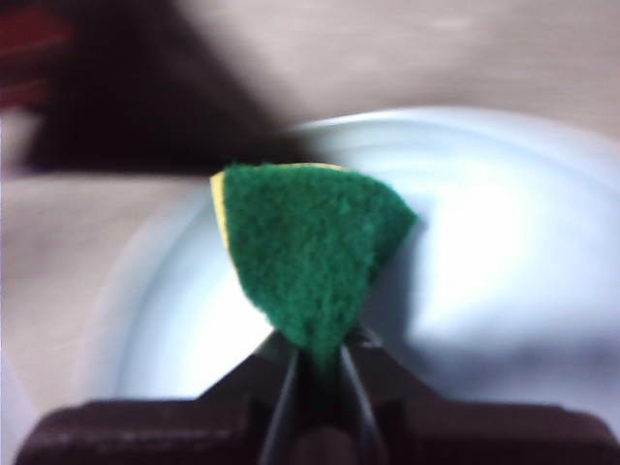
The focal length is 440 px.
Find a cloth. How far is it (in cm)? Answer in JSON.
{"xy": [305, 248], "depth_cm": 11.8}
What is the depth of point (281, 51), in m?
0.371
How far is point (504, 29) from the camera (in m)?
0.353
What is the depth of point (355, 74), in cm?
35.0
